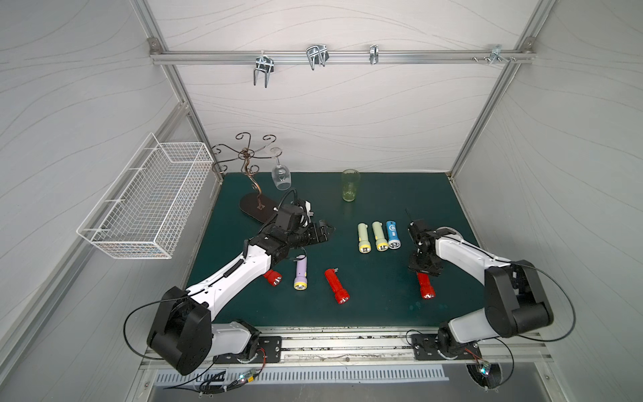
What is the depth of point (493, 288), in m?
0.461
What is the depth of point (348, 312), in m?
0.834
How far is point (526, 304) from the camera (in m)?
0.457
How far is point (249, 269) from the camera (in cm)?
52.3
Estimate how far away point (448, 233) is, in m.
0.659
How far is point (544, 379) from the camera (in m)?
0.712
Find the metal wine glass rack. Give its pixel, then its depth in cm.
(245, 154), 85.9 cm
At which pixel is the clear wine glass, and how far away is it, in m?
(281, 174), 0.915 m
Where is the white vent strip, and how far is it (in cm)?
(354, 374), 71.4 cm
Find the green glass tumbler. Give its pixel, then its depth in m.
(351, 180), 1.080 m
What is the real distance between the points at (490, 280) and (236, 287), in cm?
49.6
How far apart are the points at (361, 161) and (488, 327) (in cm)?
86.1
